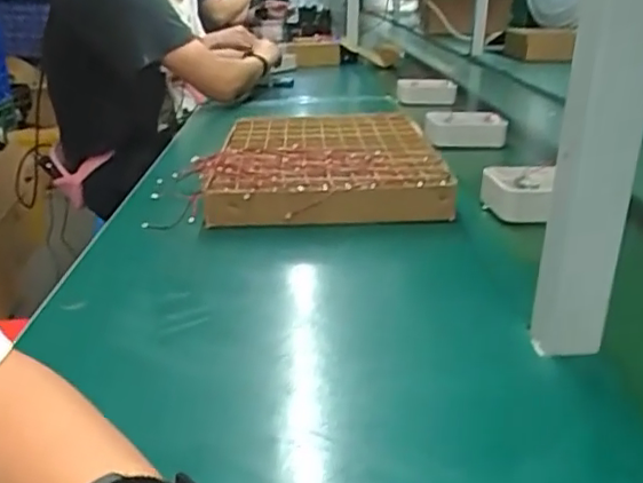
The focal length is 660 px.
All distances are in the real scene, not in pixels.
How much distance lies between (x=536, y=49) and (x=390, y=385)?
1995 millimetres

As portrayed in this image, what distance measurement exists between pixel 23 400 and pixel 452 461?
9.32 inches

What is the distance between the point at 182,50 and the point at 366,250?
2.843 ft

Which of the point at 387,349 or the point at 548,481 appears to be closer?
the point at 548,481

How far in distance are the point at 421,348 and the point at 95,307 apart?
0.285 m

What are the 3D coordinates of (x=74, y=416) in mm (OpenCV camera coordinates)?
(-121, 85, 316)

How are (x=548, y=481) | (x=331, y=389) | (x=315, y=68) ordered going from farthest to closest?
1. (x=315, y=68)
2. (x=331, y=389)
3. (x=548, y=481)

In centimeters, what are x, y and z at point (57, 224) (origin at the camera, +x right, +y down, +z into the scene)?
(-73.5, -4.6, 181.3)

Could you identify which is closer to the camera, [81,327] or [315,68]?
[81,327]

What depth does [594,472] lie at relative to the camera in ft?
1.208

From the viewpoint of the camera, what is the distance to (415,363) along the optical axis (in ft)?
1.572

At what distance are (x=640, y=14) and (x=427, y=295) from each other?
27.1cm

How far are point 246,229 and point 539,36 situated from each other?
1.726 m

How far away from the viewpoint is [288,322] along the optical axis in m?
0.544

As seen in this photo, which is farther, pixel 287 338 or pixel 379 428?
pixel 287 338

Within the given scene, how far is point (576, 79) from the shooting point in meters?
0.426

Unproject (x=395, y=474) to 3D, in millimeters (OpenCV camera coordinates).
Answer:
(42, 132, 370)

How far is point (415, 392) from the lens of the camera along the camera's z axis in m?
0.444

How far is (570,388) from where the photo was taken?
17.45 inches

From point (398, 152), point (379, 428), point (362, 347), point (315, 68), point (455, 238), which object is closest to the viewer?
point (379, 428)

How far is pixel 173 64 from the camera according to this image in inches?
56.64

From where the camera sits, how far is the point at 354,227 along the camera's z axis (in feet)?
2.446

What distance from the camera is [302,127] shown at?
1.051 m
